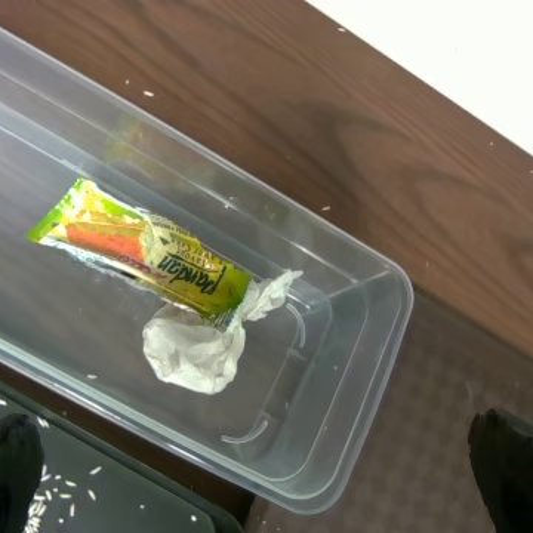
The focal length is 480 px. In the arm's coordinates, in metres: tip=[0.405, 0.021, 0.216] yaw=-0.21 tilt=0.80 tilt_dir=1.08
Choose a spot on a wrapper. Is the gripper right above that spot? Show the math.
Wrapper: at (145, 255)
Where the gripper would land: (150, 423)
Gap right in the image: about -0.011 m
Gap up in the image: about 0.099 m
Image right, in the arm's axes = (cos(yaw), sin(yaw)) = (cos(-0.21), sin(-0.21)) = (0.978, -0.208)
Image up, in the arm's axes = (-sin(yaw), cos(yaw)) = (0.208, 0.978)
Move = gap right * image right + gap up * image up = -0.011 * (0.978, -0.208) + 0.099 * (0.208, 0.978) = (0.010, 0.099) m
New position = tip + move = (0.405, 0.021) + (0.010, 0.099) = (0.415, 0.120) m
Distance to move = sqrt(0.010^2 + 0.099^2) = 0.100 m
Lined up (within 0.02 m)? 0.100 >= 0.02, so no
